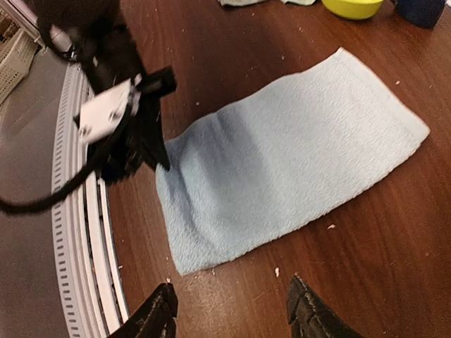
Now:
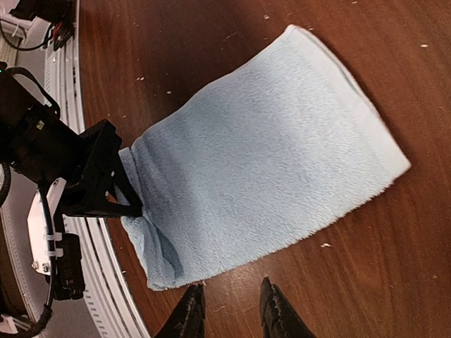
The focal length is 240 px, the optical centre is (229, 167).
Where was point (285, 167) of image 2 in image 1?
[298, 159]
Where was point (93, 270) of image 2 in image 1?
[82, 267]
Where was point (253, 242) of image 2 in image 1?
[270, 221]
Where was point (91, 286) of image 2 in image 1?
[76, 287]
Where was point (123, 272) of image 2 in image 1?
[119, 267]
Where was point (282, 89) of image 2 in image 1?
[295, 103]
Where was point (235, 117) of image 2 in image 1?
[257, 122]
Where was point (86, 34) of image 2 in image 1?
hidden
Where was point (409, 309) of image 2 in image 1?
[410, 286]
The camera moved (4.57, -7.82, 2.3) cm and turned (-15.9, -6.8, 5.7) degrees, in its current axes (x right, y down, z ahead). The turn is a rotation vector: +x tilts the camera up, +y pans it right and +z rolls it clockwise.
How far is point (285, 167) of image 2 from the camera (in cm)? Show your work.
Same point in image 1: (298, 159)
Lens distortion: small
Without the rotation = (298, 159) rotated by (15.9, 6.8, -5.7) degrees = (330, 79)
Shift in y = 79 - 167 = -88 px
Pixels from centre = 79 - 167 = -88 px
Depth = (focal length * move down - pixels from centre * move ahead) / shift = (240 * (-7.82) - (-88) * 2.3) / (-88) = (-1876.8 - (-202.4)) / (-88) = -1674.4 / (-88) = 19.0 cm
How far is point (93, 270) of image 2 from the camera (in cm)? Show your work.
Same point in image 1: (82, 267)
Lens distortion: too large to triangulate
Estimated depth ≈ 28.9 cm
